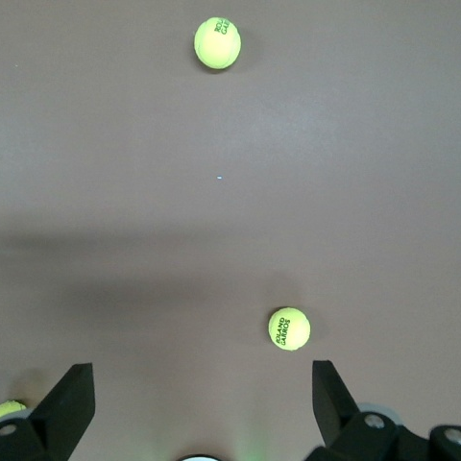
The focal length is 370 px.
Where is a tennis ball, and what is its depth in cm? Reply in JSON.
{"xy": [218, 38], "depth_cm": 52.2}
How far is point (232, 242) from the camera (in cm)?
63.4
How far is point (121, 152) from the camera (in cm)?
60.8
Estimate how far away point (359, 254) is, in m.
0.637
